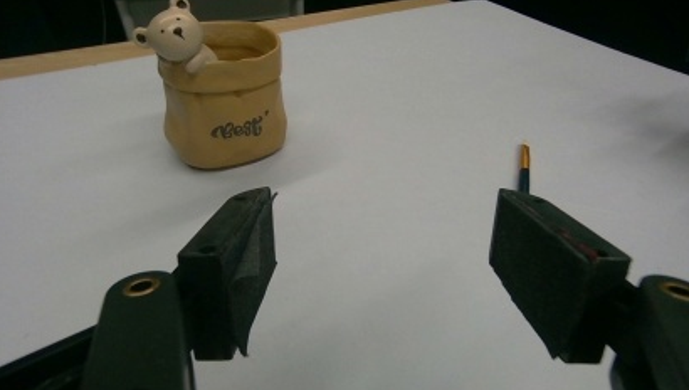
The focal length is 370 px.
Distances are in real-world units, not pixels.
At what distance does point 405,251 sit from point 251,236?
14.7 cm

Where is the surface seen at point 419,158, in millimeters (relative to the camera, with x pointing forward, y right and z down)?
(282, 58, -28)

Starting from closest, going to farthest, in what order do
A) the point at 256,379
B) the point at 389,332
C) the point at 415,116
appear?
the point at 256,379 < the point at 389,332 < the point at 415,116

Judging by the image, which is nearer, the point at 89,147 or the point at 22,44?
the point at 89,147

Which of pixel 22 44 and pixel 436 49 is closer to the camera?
pixel 436 49

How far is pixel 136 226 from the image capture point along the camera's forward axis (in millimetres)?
210

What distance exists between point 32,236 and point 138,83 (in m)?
0.186

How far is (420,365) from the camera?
16.6 cm

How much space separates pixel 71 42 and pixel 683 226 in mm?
2101

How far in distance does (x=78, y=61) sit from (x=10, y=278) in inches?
12.33

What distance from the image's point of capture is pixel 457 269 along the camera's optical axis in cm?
20.8

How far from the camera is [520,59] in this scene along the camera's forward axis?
1.453 ft

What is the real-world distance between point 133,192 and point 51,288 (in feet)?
0.234

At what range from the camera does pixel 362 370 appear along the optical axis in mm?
162

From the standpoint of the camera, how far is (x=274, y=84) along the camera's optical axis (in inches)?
9.49

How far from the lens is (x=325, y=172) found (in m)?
0.262

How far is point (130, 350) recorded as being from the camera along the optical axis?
53 millimetres

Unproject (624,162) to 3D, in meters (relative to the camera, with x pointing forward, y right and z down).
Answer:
(0.304, 0.237, -0.028)

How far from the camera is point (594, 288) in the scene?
0.067 metres

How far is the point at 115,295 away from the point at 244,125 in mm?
186

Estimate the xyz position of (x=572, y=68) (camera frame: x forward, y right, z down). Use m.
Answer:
(0.438, 0.277, -0.154)

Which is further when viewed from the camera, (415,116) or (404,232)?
(415,116)

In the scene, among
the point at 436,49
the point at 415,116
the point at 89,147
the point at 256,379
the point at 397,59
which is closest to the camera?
the point at 256,379
